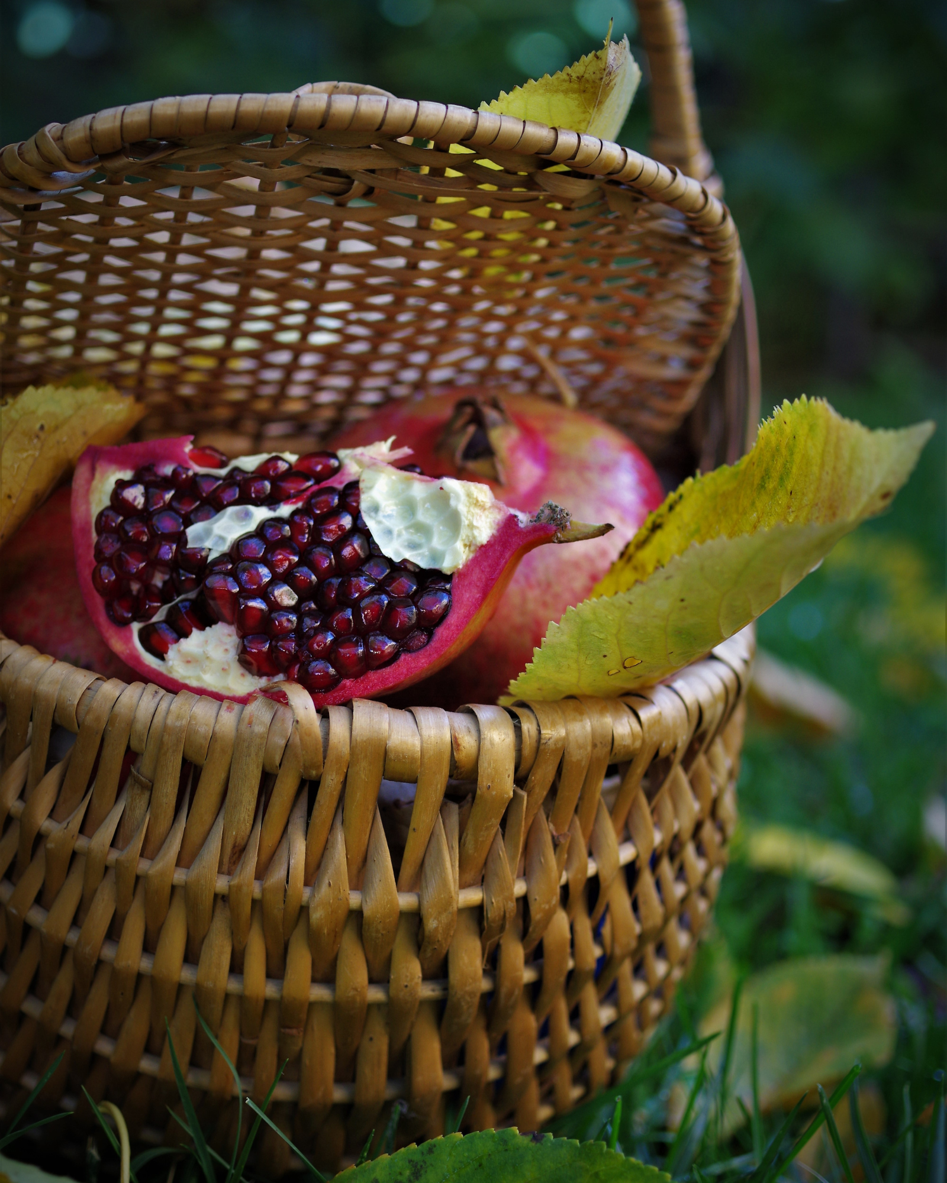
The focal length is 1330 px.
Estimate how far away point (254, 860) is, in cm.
24.6
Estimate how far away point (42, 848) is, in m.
0.256
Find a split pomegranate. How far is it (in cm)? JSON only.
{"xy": [290, 564], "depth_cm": 27.2}
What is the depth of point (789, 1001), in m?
0.355
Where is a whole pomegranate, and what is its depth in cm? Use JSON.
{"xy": [522, 480], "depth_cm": 32.6}
